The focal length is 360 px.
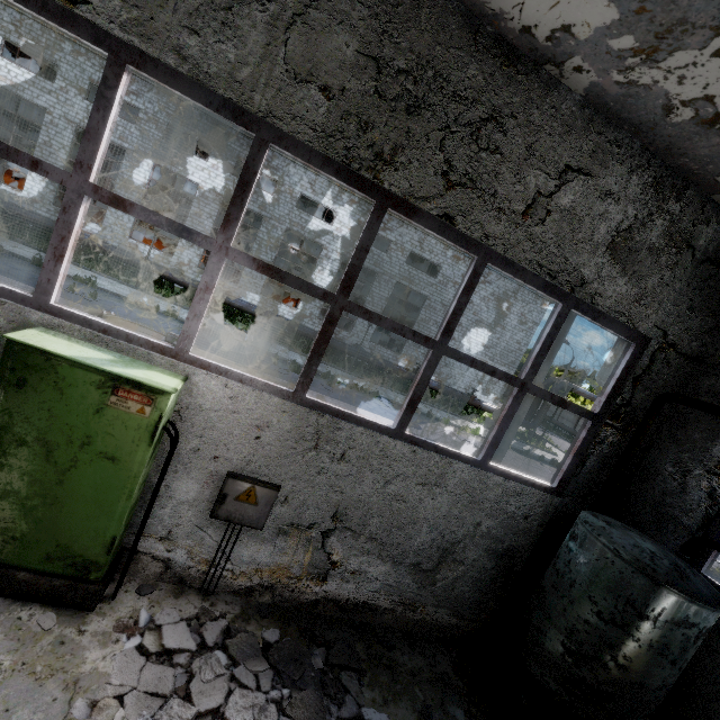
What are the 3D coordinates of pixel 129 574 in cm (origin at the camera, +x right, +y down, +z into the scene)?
(-265, 246, 414)

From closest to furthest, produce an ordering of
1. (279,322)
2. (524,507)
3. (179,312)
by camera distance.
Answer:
(524,507), (179,312), (279,322)

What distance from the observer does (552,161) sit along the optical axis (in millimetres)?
3982

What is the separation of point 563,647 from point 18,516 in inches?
224

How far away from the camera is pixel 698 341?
16.3 ft

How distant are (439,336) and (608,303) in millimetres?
2253

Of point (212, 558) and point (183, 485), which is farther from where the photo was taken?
point (212, 558)

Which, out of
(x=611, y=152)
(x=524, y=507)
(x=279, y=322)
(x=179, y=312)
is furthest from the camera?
(x=279, y=322)

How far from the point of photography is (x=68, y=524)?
3408 mm

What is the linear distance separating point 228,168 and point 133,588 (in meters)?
25.9

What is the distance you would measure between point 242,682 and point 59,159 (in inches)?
1172

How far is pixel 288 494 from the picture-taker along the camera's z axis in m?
4.29

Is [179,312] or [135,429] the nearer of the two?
[135,429]

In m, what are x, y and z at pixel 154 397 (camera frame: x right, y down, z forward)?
(-1.88, 0.34, 3.29)

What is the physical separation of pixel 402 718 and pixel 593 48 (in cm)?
703

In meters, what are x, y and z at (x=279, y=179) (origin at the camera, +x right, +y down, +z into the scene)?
(-5.52, -12.40, 24.72)

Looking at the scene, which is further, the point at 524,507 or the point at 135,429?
the point at 524,507

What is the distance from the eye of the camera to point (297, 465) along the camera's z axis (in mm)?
4230

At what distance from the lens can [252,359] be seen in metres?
15.6

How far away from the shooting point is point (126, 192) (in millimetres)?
23203

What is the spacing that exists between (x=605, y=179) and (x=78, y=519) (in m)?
6.61

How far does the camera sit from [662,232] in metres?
4.45

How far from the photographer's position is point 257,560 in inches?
174
